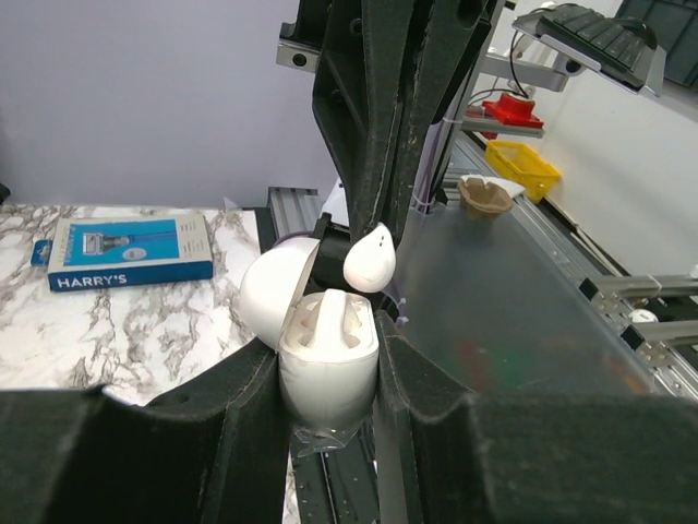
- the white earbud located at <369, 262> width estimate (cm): 2
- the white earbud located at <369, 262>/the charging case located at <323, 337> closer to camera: charging case
